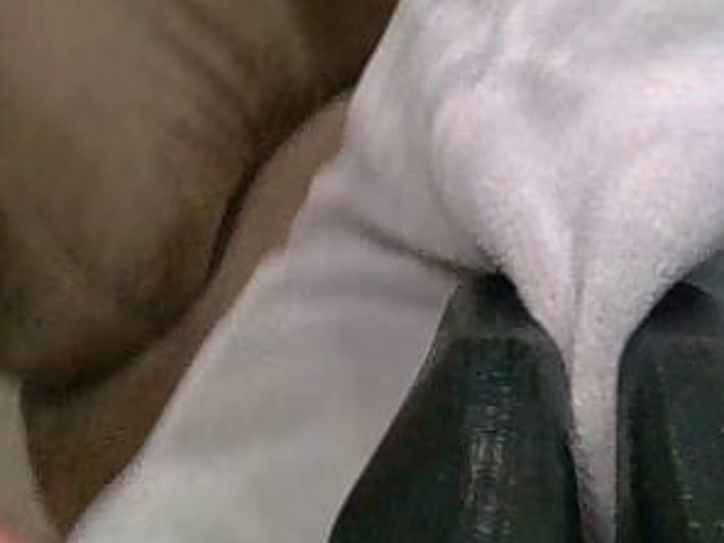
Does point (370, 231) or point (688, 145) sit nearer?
point (688, 145)

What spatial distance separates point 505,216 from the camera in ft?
0.288

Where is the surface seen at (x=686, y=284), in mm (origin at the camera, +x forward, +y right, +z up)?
(82, 27, -1)

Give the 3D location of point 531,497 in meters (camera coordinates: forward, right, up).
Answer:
(0.064, 0.011, -0.014)

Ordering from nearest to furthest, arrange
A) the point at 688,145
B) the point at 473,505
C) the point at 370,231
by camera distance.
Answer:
the point at 473,505, the point at 688,145, the point at 370,231

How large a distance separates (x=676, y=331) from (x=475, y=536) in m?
0.025

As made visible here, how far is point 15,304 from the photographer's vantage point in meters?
0.564

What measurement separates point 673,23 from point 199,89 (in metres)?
0.583

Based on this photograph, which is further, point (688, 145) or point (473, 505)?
point (688, 145)

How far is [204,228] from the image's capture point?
65.6cm

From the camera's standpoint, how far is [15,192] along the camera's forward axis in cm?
54.6

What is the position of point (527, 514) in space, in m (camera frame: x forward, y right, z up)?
(0.063, 0.010, -0.015)

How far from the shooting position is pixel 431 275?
0.382 feet

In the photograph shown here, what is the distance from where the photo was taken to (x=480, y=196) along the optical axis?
0.092 meters

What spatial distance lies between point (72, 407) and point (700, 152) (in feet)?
1.918

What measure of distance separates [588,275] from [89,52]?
0.554 m

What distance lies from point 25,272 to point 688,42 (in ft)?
1.662

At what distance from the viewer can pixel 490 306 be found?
80 mm

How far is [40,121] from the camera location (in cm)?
55.9

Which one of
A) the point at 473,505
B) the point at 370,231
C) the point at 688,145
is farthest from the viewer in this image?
the point at 370,231

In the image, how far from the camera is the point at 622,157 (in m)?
0.086
